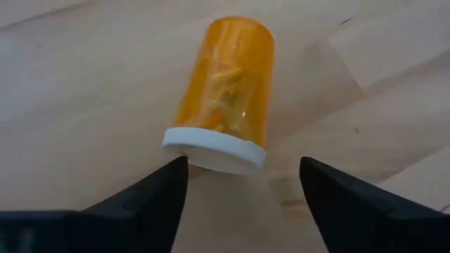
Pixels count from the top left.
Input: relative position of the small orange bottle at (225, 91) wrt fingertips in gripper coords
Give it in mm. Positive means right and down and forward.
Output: -11, -38, -4
